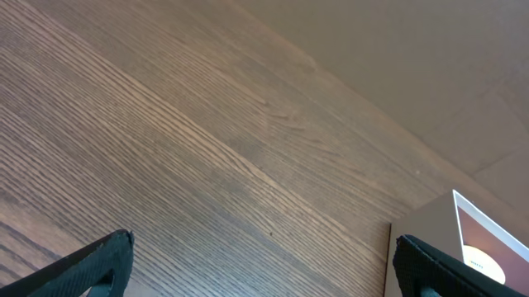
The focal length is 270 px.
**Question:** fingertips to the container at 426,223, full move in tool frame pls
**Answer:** 18.2 centimeters right / 13.6 centimeters down / 16.4 centimeters forward.

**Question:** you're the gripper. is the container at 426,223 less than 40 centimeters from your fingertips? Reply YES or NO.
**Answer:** YES.

